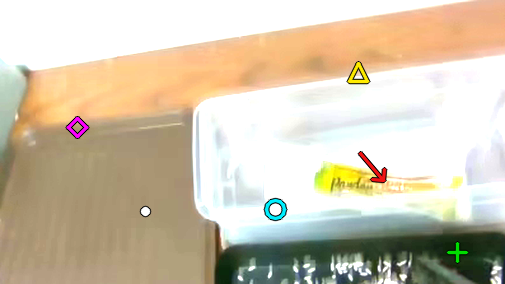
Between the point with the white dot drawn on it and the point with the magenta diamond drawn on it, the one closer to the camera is the point with the white dot drawn on it.
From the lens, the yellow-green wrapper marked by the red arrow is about 0.440 metres away.
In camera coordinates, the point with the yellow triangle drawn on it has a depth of 0.552 metres.
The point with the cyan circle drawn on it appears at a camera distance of 0.349 metres.
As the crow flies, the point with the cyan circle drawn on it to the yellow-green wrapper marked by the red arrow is 0.146 metres.
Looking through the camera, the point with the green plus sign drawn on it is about 0.411 metres away.
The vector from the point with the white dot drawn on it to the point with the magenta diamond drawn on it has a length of 0.178 metres.
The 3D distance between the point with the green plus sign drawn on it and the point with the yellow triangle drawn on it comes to 0.245 metres.
